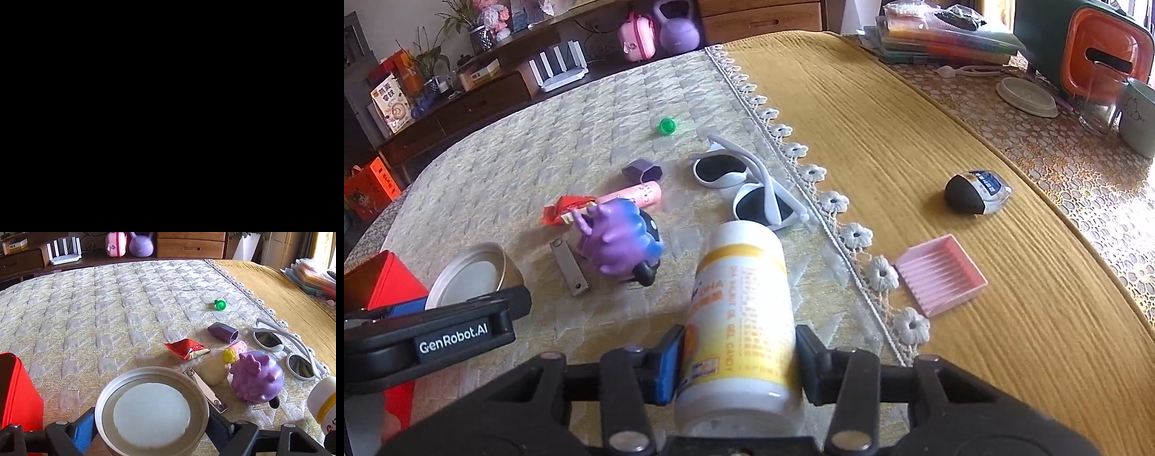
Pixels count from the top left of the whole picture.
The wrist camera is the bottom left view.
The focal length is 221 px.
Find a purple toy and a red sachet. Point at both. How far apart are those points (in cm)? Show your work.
Purple toy: pixel (257, 379), depth ~ 17.1 cm
Red sachet: pixel (188, 348), depth ~ 22.8 cm
Gap in the image plane ~ 5.8 cm
Depth gap = 22.8 - 17.1 = 5.7 cm
Straight-line distance = sqrt(gap in the image plane**2 + depth gap**2) = sqrt(5.8**2 + 5.7**2) = 8.1 cm
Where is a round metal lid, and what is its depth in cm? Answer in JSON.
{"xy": [151, 416], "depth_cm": 13.3}
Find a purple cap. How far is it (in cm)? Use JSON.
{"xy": [223, 331], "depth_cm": 26.6}
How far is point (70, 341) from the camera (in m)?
0.27
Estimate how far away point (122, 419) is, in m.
0.13
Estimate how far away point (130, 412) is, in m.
0.14
